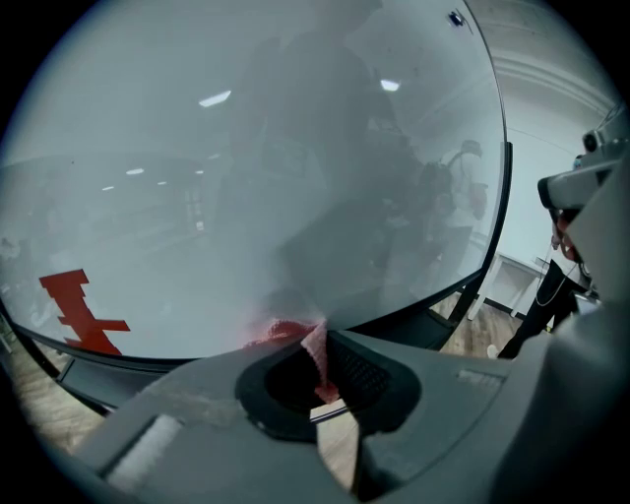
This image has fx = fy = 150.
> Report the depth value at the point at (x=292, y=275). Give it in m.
0.11 m
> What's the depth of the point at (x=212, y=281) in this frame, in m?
0.10 m
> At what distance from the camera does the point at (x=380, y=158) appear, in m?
0.10 m
